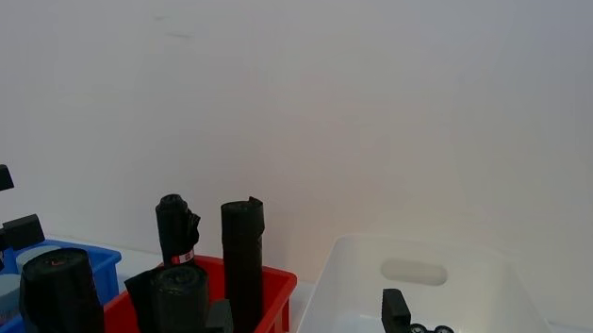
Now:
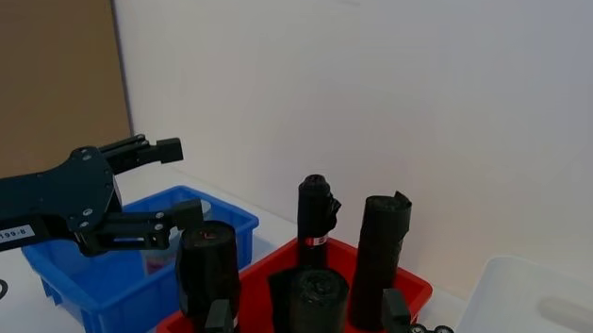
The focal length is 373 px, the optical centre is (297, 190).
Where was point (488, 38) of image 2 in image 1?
[300, 58]
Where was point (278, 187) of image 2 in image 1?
[139, 221]
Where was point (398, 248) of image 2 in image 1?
[258, 245]
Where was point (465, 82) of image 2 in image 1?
[290, 96]
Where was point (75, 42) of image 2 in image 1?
out of view
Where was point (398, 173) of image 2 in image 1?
[251, 184]
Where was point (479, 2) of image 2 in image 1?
[287, 30]
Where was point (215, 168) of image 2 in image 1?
[65, 216]
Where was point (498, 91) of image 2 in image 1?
[316, 101]
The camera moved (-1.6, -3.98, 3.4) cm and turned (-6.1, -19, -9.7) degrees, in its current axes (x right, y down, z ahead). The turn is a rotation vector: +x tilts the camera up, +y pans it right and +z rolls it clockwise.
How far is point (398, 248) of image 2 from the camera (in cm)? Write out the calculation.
Same point in image 1: (258, 245)
Lens distortion: small
Corrected for the turn = (258, 245) rotated by (6.1, 19, 9.7) degrees = (377, 209)
Parallax in y = 209 - 248 = -39 px
Pixels from centre = 209 - 190 = 19 px
Depth = (focal length · move down - pixels from centre · move ahead) / parallax = (373 · (-3.98) - 19 · 3.4) / (-39) = (-1484.54 - 64.6) / (-39) = -1549.14 / (-39) = 39.7 cm
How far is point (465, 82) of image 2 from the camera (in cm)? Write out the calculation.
Same point in image 1: (290, 96)
Lens distortion: small
Corrected for the turn = (290, 96) rotated by (6.1, 19, 9.7) degrees = (441, 57)
Parallax in y = 57 - 82 = -25 px
Pixels from centre = 57 - 190 = -133 px
Depth = (focal length · move down - pixels from centre · move ahead) / parallax = (373 · (-3.98) - (-133) · 3.4) / (-25) = (-1484.54 - (-452.2)) / (-25) = -1032.34 / (-25) = 41.3 cm
